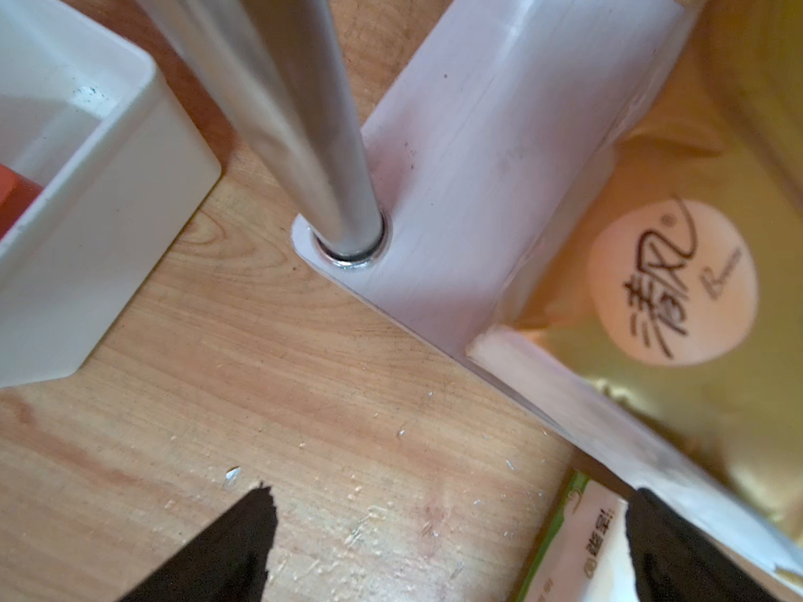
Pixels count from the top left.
- tool tip to the white box at pixel 50,95: 280 mm
